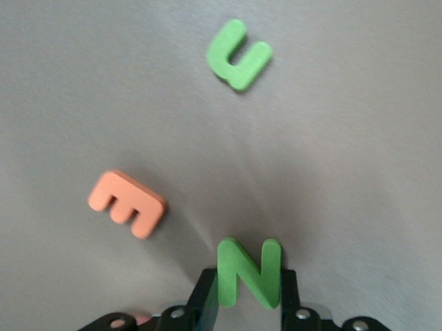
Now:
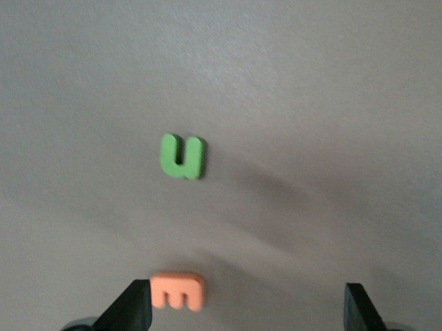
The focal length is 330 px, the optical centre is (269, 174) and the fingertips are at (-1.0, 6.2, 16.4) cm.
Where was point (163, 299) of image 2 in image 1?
[106, 202]
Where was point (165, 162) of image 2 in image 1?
[215, 50]
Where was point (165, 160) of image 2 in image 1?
[216, 49]
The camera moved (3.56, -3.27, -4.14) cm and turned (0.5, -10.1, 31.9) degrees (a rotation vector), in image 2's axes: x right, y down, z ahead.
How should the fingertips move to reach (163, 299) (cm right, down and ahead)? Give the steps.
Match in image 1: (106, 202)
Lens distortion: small
Without the rotation = (106, 202) rotated by (-0.5, 10.1, -31.9) degrees = (207, 265)
Shift in x = 207 - 163 = 44 px
Pixels from centre = 207 - 269 = -62 px
Depth = (focal length * move right - pixels from centre * move ahead) / shift = (330 * 3.56 - (-62) * (-4.14)) / 44 = (1174.8 - 256.68) / 44 = 918.12 / 44 = 20.9 cm
Right of the camera = (x - centre x) * depth / focal length = (163 - 269) * 20.9 / 330 = -6.7 cm
Down from the camera = (y - centre y) * depth / focal length = (299 - 174) * 20.9 / 330 = 7.9 cm
Offset = (right, down, depth) - fingertips = (-6.7, 7.9, 20.9) - (-1.0, 6.2, 16.4) = (-5.7, 1.7, 4.5) cm
Would the fingertips close on that exact spot? no
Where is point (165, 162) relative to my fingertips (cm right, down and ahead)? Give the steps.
Match in image 1: (215, 50)
Lens distortion: small
Without the rotation = (215, 50) rotated by (-0.5, 10.1, -31.9) degrees = (216, 87)
Shift in y = 87 - 162 = -75 px
Pixels from centre = 87 - 174 = -87 px
Depth = (focal length * move down - pixels from centre * move ahead) / shift = (330 * (-3.27) - (-87) * (-4.14)) / (-75) = (-1079.1 - 360.18) / (-75) = -1439.28 / (-75) = 19.2 cm
Right of the camera = (x - centre x) * depth / focal length = (165 - 269) * 19.2 / 330 = -6.1 cm
Down from the camera = (y - centre y) * depth / focal length = (162 - 174) * 19.2 / 330 = -0.7 cm
Offset = (right, down, depth) - fingertips = (-6.1, -0.7, 19.2) - (-1.0, 6.2, 16.4) = (-5.1, -6.9, 2.8) cm
Would the fingertips close on that exact spot? no
